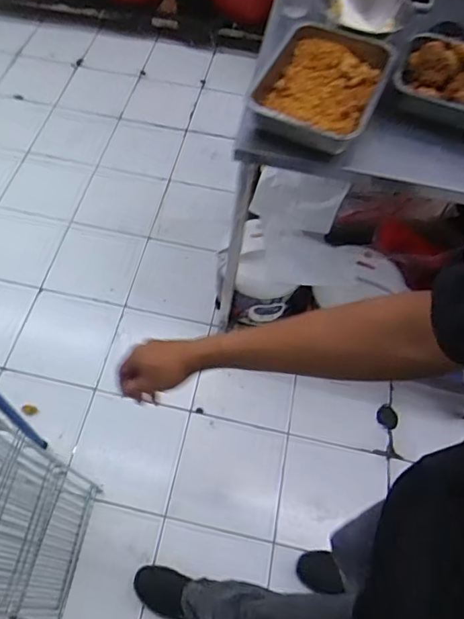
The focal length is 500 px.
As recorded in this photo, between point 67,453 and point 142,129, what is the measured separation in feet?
4.437

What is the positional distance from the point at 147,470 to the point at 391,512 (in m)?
0.893

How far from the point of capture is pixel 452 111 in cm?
88.0

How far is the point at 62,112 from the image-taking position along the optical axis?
2.230m

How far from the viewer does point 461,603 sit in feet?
2.166

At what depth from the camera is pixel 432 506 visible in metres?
0.701

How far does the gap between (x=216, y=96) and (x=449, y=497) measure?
6.993 feet

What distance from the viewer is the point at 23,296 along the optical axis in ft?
5.747

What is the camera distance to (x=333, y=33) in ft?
3.204

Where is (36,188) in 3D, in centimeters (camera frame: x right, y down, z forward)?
(-84.3, -52.3, 208.8)

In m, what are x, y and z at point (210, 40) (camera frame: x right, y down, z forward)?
(-0.099, -1.240, 2.244)

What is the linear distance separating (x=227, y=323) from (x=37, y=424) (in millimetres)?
650

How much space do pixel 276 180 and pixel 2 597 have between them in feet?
4.174

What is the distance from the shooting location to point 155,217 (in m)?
2.010

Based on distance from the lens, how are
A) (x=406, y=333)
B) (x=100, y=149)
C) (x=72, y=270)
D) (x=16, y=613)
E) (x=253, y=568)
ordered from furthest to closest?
1. (x=100, y=149)
2. (x=72, y=270)
3. (x=253, y=568)
4. (x=16, y=613)
5. (x=406, y=333)

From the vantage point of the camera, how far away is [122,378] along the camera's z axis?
0.643 meters

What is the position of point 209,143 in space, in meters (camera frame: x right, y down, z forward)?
(-0.095, -0.712, 2.101)

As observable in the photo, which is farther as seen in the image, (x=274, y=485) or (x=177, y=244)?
(x=177, y=244)

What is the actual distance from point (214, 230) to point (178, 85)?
1.007 m

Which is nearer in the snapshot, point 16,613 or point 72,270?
point 16,613

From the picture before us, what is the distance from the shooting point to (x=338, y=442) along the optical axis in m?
1.530

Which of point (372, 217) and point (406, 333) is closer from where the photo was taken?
point (406, 333)

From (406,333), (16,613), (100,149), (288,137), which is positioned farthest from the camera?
(100,149)
